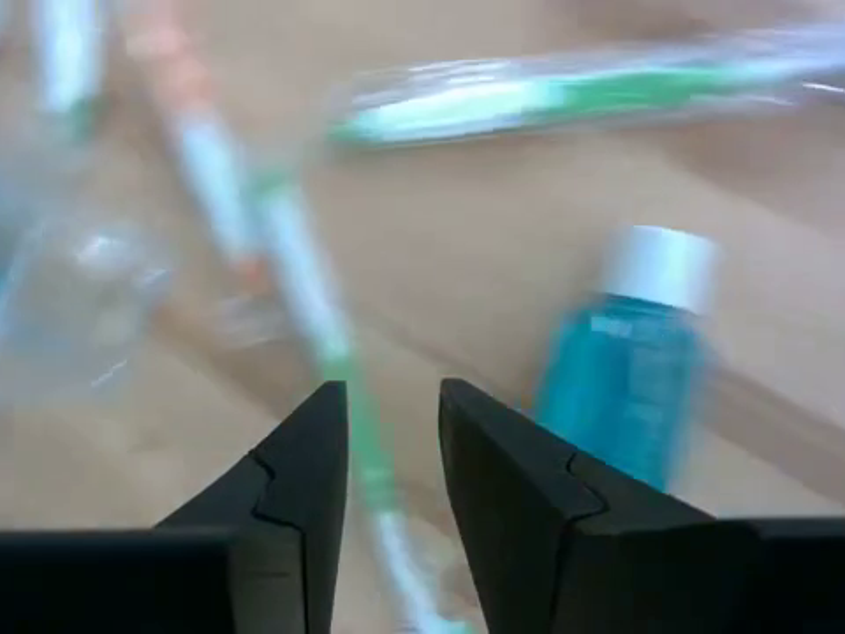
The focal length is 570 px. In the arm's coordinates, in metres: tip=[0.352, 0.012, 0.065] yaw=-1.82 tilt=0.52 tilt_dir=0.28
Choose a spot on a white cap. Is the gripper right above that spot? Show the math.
White cap: at (659, 272)
Spot straight below the gripper: (447, 392)
Gap right in the picture ≈ 0.060 m
Gap up in the picture ≈ 0.034 m
Picture right, in the arm's axes = (cos(yaw), sin(yaw)) = (cos(-1.82), sin(-1.82)) = (-0.247, -0.969)
Picture up, in the arm's axes = (-sin(yaw), cos(yaw)) = (0.969, -0.247)
Move = gap right × picture right + gap up × picture up = 0.060 × (-0.247, -0.969) + 0.034 × (0.969, -0.247) = (0.018, -0.067) m
Goal = tip + move = (0.352, 0.012) + (0.018, -0.067) = (0.370, -0.055) m
Length of the move = √(0.018² + (-0.067)²) = 0.069 m
Lined up (within 0.02 m)? 0.069 ≥ 0.02, so no
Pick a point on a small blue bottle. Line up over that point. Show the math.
Small blue bottle: at (620, 386)
Spot straight below the gripper: (447, 392)
Gap right in the picture ≈ 0.050 m
Gap up in the picture ≈ 0.002 m
Picture right, in the arm's axes = (cos(yaw), sin(yaw)) = (cos(-1.82), sin(-1.82)) = (-0.247, -0.969)
Picture up, in the arm's axes = (-sin(yaw), cos(yaw)) = (0.969, -0.247)
Move = gap right × picture right + gap up × picture up = 0.050 × (-0.247, -0.969) + 0.002 × (0.969, -0.247) = (-0.010, -0.049) m
Goal = tip + move = (0.352, 0.012) + (-0.010, -0.049) = (0.342, -0.037) m
Length of the move = √((-0.010)² + (-0.049)²) = 0.050 m
Lined up before the move (within 0.02 m)? 0.050 ≥ 0.02, so no
